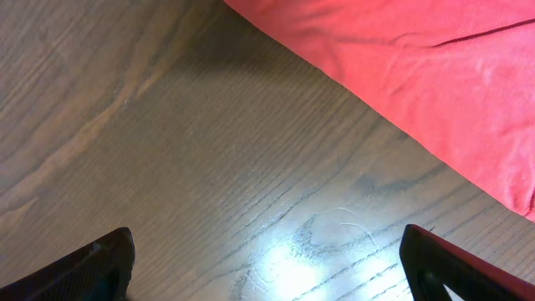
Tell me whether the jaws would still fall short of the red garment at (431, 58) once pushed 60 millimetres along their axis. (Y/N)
Y.

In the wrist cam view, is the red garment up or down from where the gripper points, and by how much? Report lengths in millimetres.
49 up

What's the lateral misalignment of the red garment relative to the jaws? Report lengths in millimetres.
130 right

